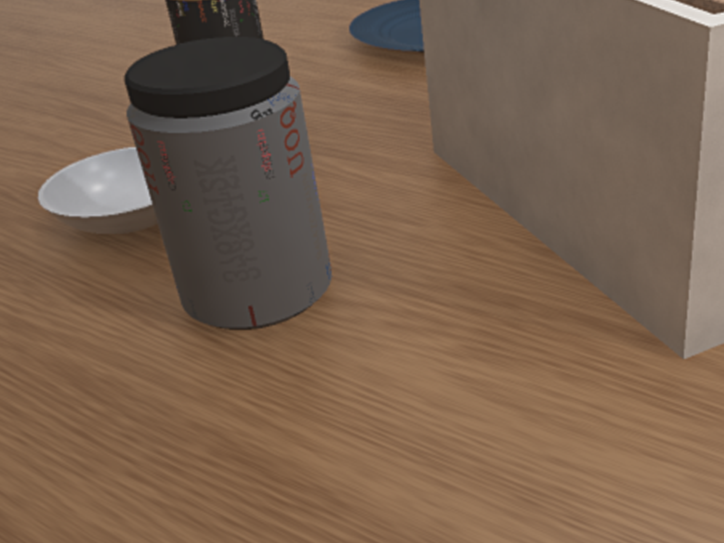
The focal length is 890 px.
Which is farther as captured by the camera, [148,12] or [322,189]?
[148,12]

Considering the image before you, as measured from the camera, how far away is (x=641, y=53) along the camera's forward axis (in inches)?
15.52

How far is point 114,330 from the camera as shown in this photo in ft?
1.726

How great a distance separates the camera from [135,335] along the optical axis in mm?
519

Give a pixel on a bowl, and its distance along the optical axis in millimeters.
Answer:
(101, 194), 666 millimeters

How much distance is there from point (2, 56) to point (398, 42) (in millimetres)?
430

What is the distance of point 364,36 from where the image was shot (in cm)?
90.0

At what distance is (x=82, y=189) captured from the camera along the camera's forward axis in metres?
0.661

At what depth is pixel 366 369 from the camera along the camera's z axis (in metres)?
0.464

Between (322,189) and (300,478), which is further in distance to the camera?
(322,189)

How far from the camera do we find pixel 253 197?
46.3 centimetres

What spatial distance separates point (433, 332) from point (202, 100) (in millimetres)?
167

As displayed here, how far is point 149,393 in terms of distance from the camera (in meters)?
0.472

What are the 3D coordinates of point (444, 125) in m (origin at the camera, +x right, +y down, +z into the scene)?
(0.060, -0.105, 0.643)

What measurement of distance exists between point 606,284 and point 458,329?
3.43 inches

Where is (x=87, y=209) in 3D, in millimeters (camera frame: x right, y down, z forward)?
(-189, -43, 652)

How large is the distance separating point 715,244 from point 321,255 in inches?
8.54

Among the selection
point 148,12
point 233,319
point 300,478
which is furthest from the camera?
point 148,12

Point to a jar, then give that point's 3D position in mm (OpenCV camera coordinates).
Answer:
[231,180], at (-64, -45, 455)
